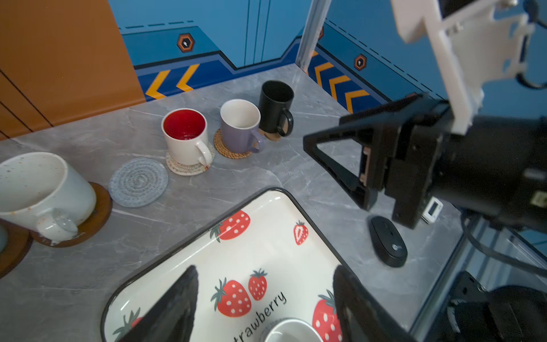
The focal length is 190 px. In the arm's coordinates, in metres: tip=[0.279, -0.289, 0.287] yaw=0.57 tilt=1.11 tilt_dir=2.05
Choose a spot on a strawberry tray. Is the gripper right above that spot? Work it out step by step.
Strawberry tray: pixel (265, 259)
Going straight down, the gripper lands at: (233, 307)
Gap right in the picture ≈ 0.050 m
Gap up in the picture ≈ 0.067 m
Picture right, in the arm's axes = (cos(yaw), sin(yaw)) = (cos(0.57), sin(0.57)) = (0.842, 0.540)
Picture up, in the arm's axes = (-sin(yaw), cos(yaw)) = (-0.540, 0.842)
Move = gap right * picture right + gap up * picture up = 0.050 * (0.842, 0.540) + 0.067 * (-0.540, 0.842) = (0.006, 0.083) m
Goal = tip + move = (0.279, -0.289) + (0.006, 0.083) = (0.285, -0.206) m
Length of the move = sqrt(0.006^2 + 0.083^2) = 0.083 m
Lined up (within 0.02 m)? 0.083 >= 0.02, so no
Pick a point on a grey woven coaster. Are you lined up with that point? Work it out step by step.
Grey woven coaster: pixel (137, 184)
Going straight down, the gripper lands at: (233, 307)
Gap right in the picture ≈ -0.207 m
Gap up in the picture ≈ 0.189 m
Picture right, in the arm's axes = (cos(yaw), sin(yaw)) = (cos(0.57), sin(0.57)) = (0.842, 0.540)
Picture up, in the arm's axes = (-sin(yaw), cos(yaw)) = (-0.540, 0.842)
Move = gap right * picture right + gap up * picture up = -0.207 * (0.842, 0.540) + 0.189 * (-0.540, 0.842) = (-0.276, 0.047) m
Goal = tip + move = (0.279, -0.289) + (-0.276, 0.047) = (0.003, -0.242) m
Length of the move = sqrt((-0.276)^2 + 0.047^2) = 0.280 m
Lined up (within 0.02 m)? 0.280 >= 0.02, so no
